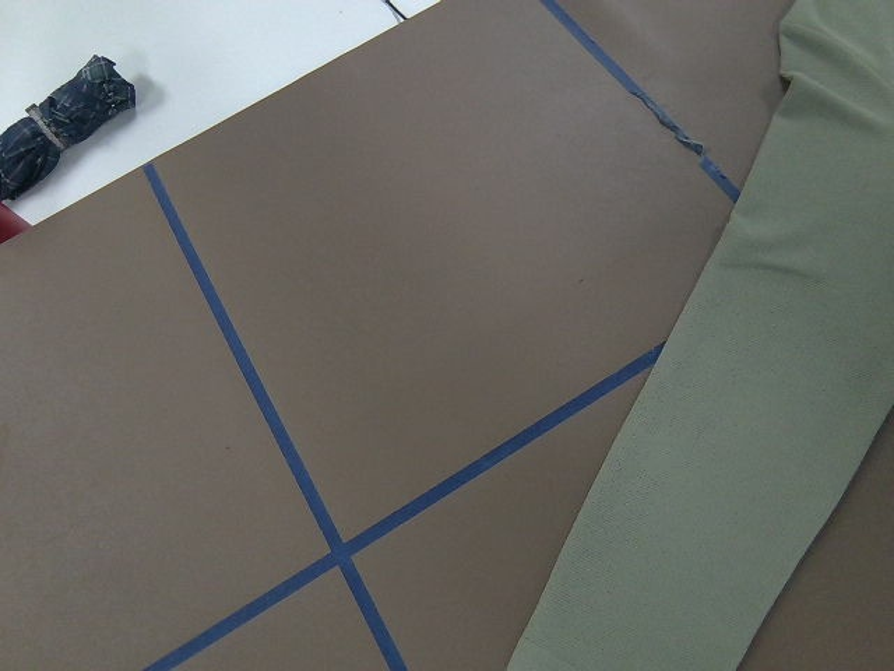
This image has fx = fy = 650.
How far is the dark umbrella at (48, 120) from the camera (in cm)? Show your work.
Physical span ≈ 5.7 cm
Endpoints: (36, 105), (69, 146)
Apparent span = sqrt((69 - 36)^2 + (146 - 105)^2) = 53 px
Distance from the camera = focal length * physical span / apparent span = 650 * 5.7 / 53 = 69.9 cm
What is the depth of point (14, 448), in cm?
51.2
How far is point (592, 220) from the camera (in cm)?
52.4
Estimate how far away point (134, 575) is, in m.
0.465
